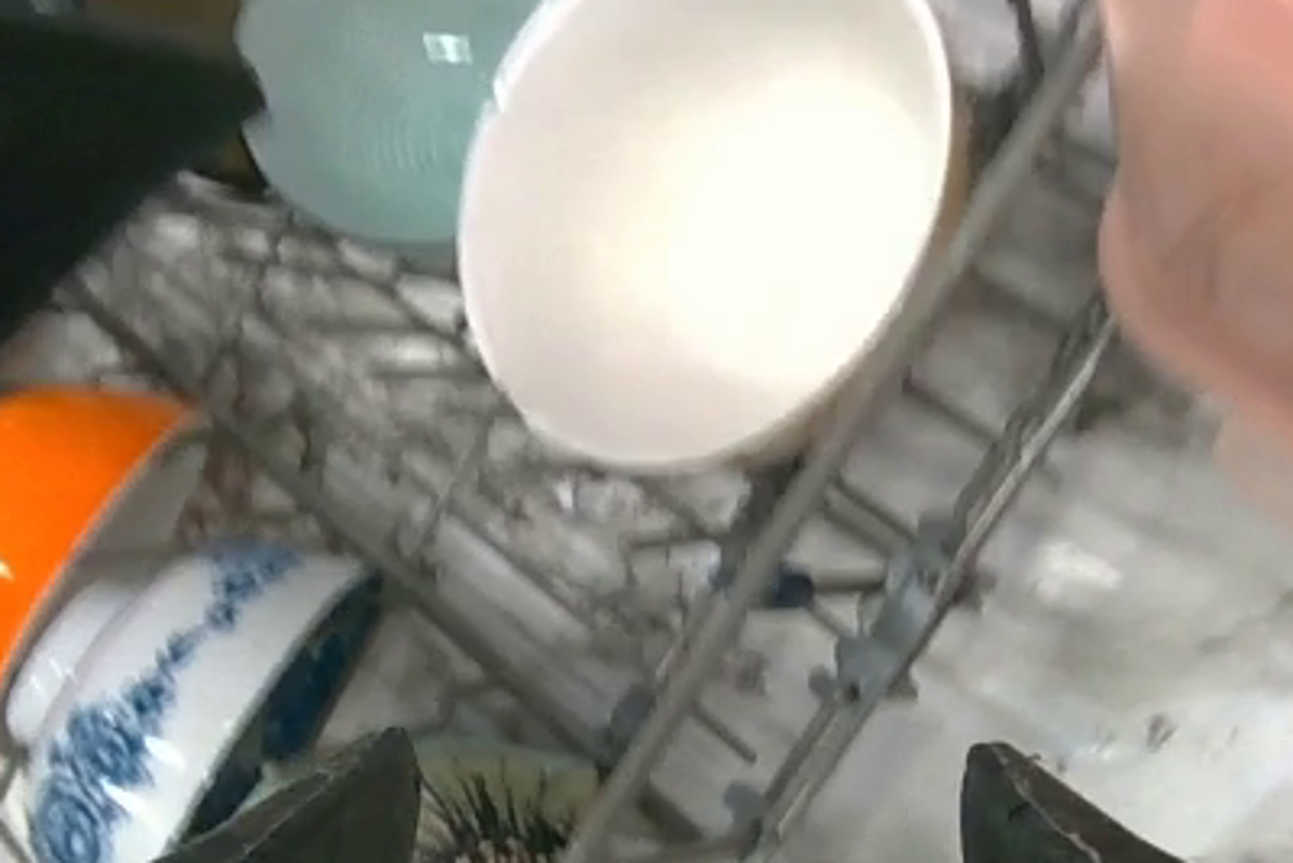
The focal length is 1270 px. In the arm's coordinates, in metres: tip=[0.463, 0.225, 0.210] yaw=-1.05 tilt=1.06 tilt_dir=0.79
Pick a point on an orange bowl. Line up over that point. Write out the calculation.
Orange bowl: at (43, 476)
Going straight down, the gripper lands at: (1042, 771)
Gap right in the picture ≈ -0.227 m
Gap up in the picture ≈ 0.078 m
Picture right, in the arm's axes = (cos(yaw), sin(yaw)) = (cos(-1.05), sin(-1.05)) = (0.498, -0.867)
Picture up, in the arm's axes = (-sin(yaw), cos(yaw)) = (0.867, 0.498)
Move = gap right · picture right + gap up · picture up = -0.227 · (0.498, -0.867) + 0.078 · (0.867, 0.498) = (-0.045, 0.236) m
Goal = tip + move = (0.463, 0.225) + (-0.045, 0.236) = (0.418, 0.461) m
Length of the move = √((-0.045)² + 0.236²) = 0.240 m
Lined up to begin with (within 0.02 m)? 0.240 ≥ 0.02, so no
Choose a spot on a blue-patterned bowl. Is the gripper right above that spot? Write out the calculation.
Blue-patterned bowl: at (208, 677)
Going straight down, the gripper lands at: (1042, 771)
Gap right in the picture ≈ -0.159 m
Gap up in the picture ≈ 0.023 m
Picture right, in the arm's axes = (cos(yaw), sin(yaw)) = (cos(-1.05), sin(-1.05)) = (0.498, -0.867)
Picture up, in the arm's axes = (-sin(yaw), cos(yaw)) = (0.867, 0.498)
Move = gap right · picture right + gap up · picture up = -0.159 · (0.498, -0.867) + 0.023 · (0.867, 0.498) = (-0.059, 0.149) m
Goal = tip + move = (0.463, 0.225) + (-0.059, 0.149) = (0.404, 0.374) m
Length of the move = √((-0.059)² + 0.149²) = 0.160 m
Lined up (within 0.02 m)? 0.160 ≥ 0.02, so no
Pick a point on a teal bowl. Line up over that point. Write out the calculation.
Teal bowl: at (386, 1)
Going straight down, the gripper lands at: (1042, 771)
Gap right in the picture ≈ -0.150 m
Gap up in the picture ≈ 0.211 m
Picture right, in the arm's axes = (cos(yaw), sin(yaw)) = (cos(-1.05), sin(-1.05)) = (0.498, -0.867)
Picture up, in the arm's axes = (-sin(yaw), cos(yaw)) = (0.867, 0.498)
Move = gap right · picture right + gap up · picture up = -0.150 · (0.498, -0.867) + 0.211 · (0.867, 0.498) = (0.108, 0.235) m
Goal = tip + move = (0.463, 0.225) + (0.108, 0.235) = (0.571, 0.460) m
Length of the move = √(0.108² + 0.235²) = 0.259 m
Lined up to begin with (within 0.02 m)? 0.259 ≥ 0.02, so no
